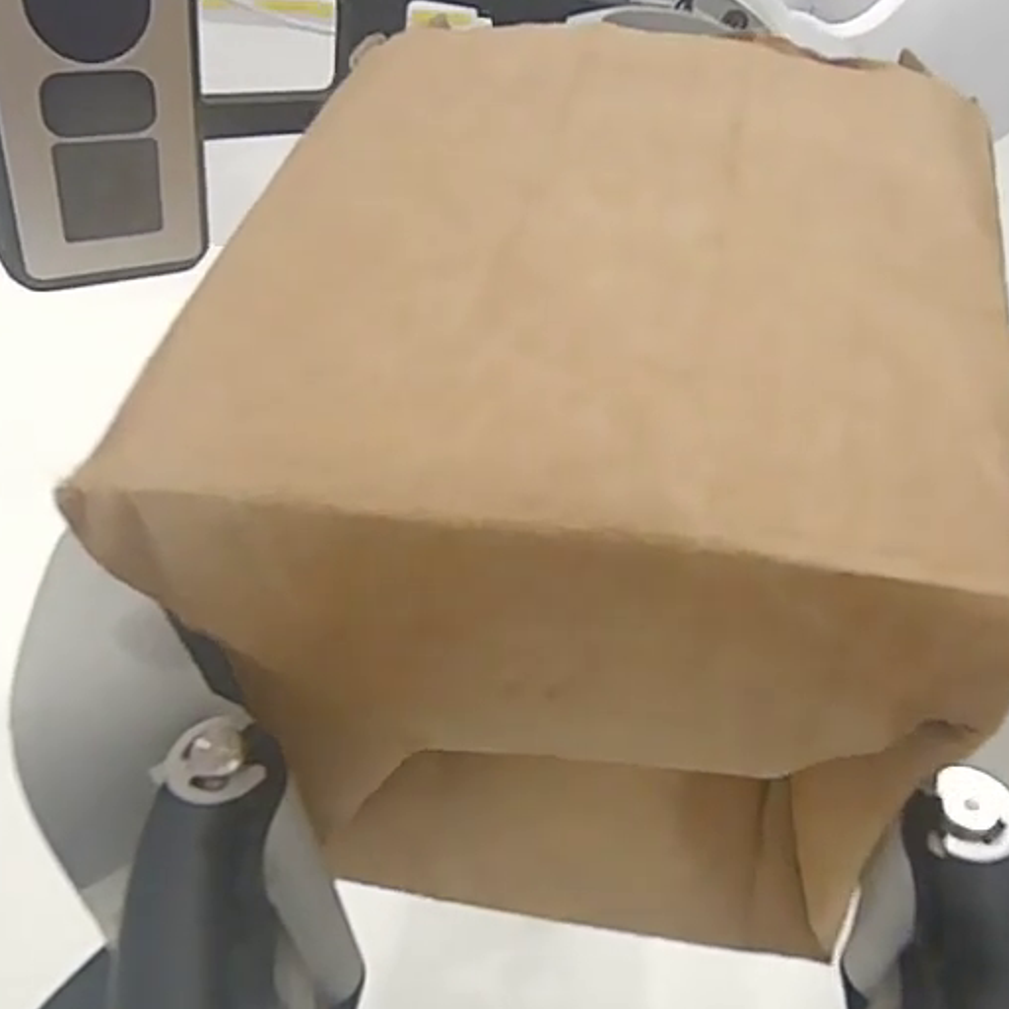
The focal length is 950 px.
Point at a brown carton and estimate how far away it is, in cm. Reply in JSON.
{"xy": [576, 456], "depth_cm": 7.9}
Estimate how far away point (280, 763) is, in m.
0.09
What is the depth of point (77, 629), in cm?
9.6
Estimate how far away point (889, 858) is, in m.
0.09
